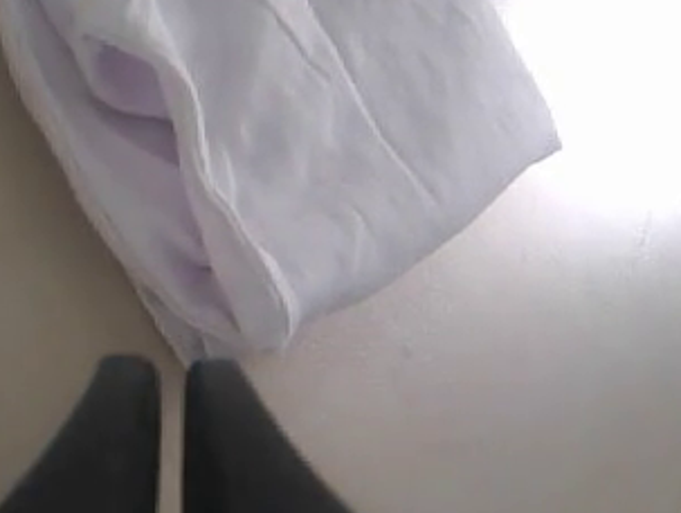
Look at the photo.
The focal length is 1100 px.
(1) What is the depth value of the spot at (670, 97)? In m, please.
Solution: About 0.613 m.
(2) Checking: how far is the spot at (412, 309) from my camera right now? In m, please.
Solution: About 0.385 m.
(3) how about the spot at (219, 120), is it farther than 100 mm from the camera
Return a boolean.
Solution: True
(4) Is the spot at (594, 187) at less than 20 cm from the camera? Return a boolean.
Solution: False
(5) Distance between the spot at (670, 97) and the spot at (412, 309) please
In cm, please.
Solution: About 29.1 cm.
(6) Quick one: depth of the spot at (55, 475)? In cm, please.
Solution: About 9.9 cm.
